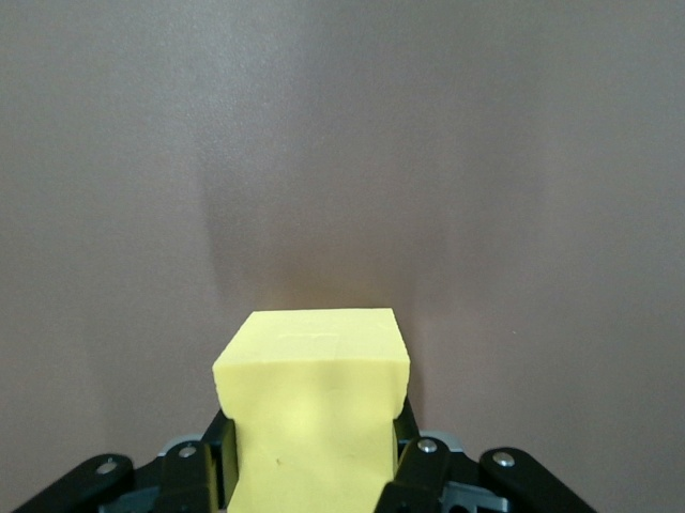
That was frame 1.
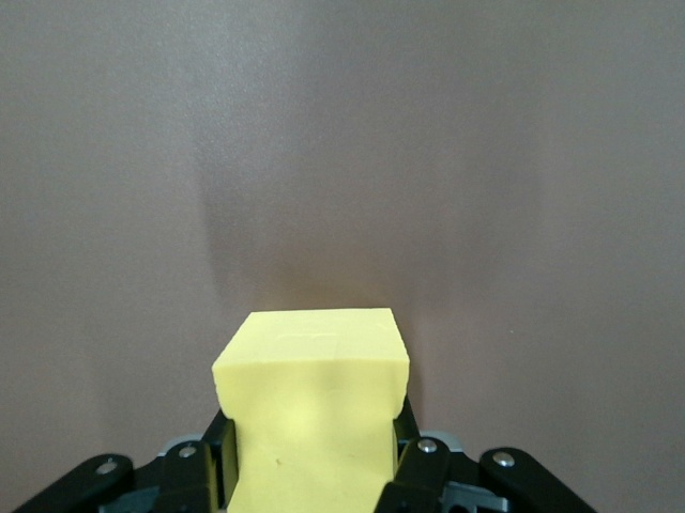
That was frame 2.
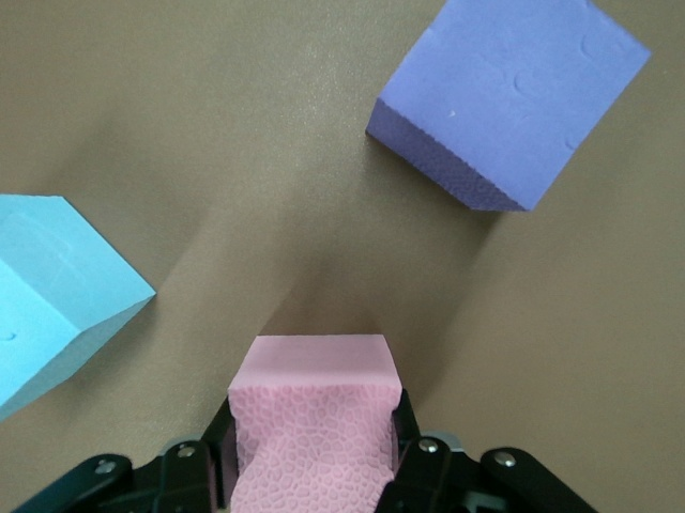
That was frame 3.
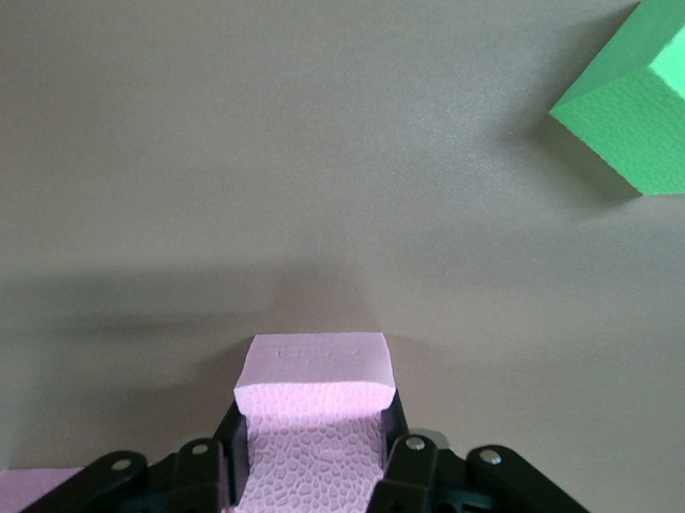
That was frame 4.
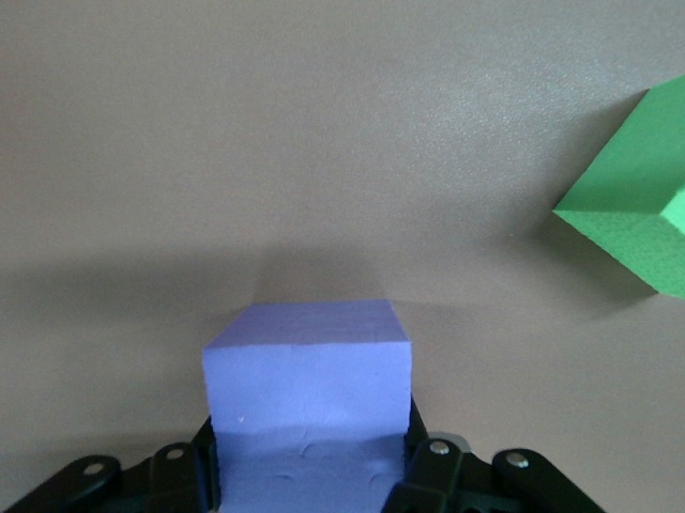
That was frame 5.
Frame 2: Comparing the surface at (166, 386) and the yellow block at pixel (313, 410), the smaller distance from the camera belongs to the yellow block at pixel (313, 410).
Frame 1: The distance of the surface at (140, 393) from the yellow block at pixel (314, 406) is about 10.6 centimetres.
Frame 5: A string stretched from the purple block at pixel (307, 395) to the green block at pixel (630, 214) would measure 10.9 centimetres.
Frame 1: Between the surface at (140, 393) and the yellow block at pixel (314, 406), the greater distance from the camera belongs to the surface at (140, 393).
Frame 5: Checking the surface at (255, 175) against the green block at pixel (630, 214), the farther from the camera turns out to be the surface at (255, 175).
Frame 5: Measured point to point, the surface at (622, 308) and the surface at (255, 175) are 16.5 centimetres apart.
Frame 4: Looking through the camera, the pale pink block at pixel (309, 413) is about 13.4 centimetres away.
